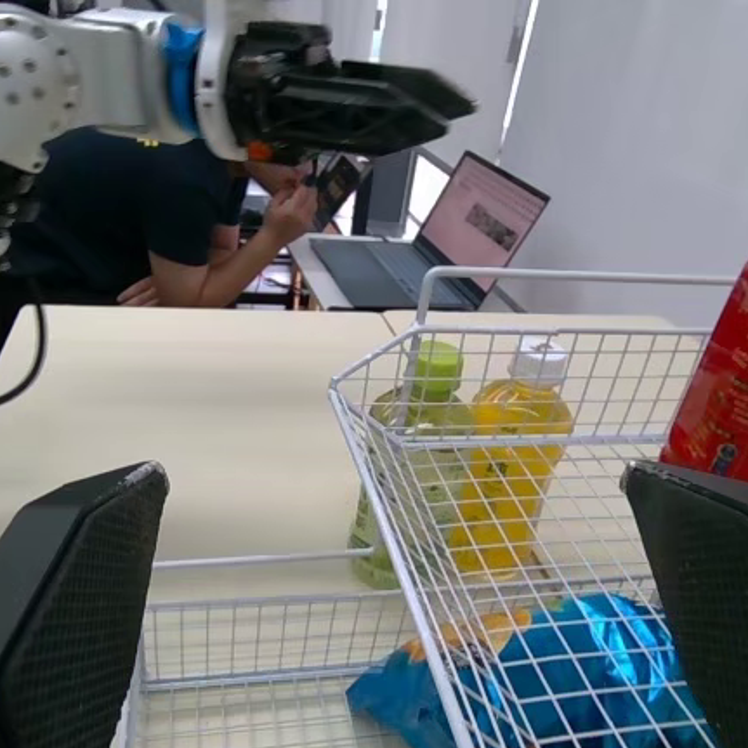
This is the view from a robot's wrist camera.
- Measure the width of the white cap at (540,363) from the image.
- around 29 millimetres
